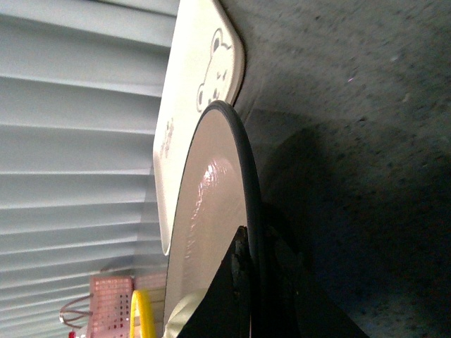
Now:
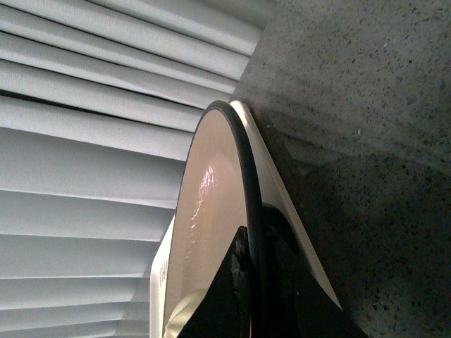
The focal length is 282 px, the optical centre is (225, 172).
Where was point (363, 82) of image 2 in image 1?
out of view
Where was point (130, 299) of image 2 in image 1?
[141, 200]
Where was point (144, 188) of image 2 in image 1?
[136, 75]
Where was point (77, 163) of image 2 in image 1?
[79, 52]
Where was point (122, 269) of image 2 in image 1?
[131, 166]
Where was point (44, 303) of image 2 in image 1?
[72, 202]
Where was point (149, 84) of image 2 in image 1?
out of view
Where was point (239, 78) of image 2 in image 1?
out of view
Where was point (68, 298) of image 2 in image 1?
[90, 197]
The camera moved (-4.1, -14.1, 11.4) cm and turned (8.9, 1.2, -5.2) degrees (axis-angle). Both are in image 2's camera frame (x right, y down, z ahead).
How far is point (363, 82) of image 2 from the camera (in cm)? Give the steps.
Match in image 1: out of view, so can't triangulate
Depth ≈ 16.1 cm
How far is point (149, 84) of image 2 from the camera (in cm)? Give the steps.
Match in image 1: out of view, so can't triangulate
Depth ≈ 31.5 cm
